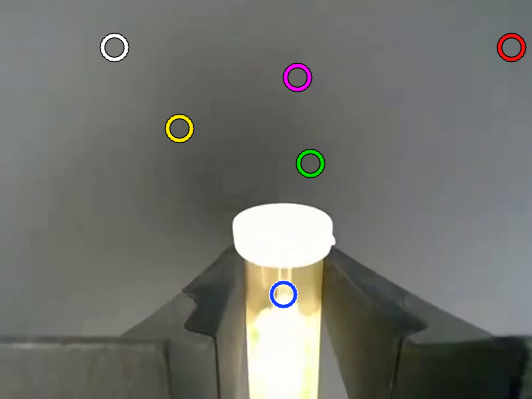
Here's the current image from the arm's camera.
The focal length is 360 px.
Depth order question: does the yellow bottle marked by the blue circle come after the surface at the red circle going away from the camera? no
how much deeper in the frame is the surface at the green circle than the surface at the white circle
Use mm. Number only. 22
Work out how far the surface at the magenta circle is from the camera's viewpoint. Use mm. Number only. 105
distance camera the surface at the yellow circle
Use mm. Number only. 103
